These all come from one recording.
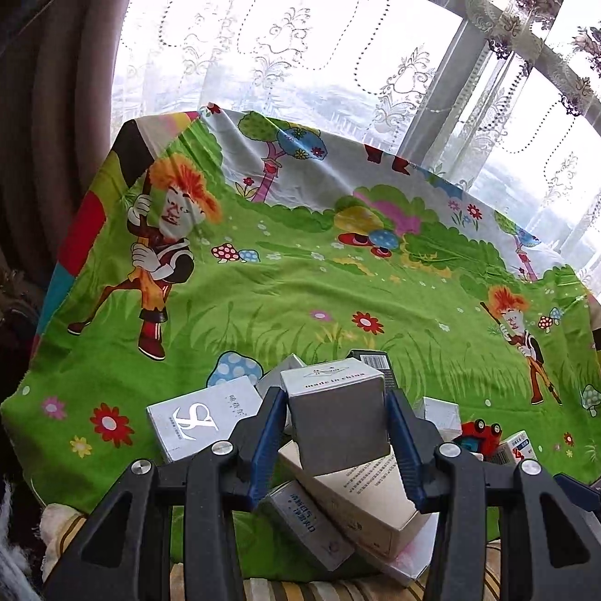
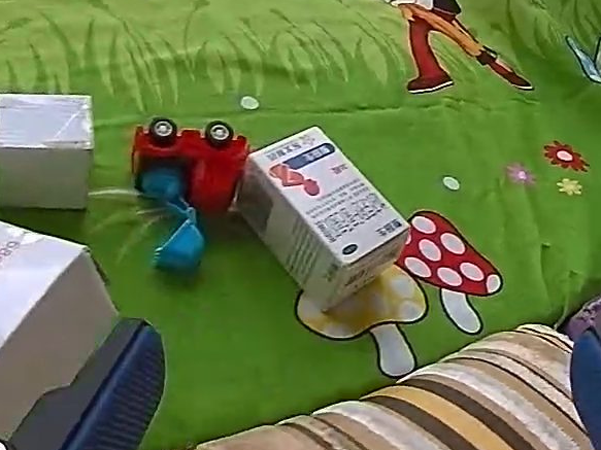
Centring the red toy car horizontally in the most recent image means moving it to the right.
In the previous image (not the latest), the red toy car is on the right.
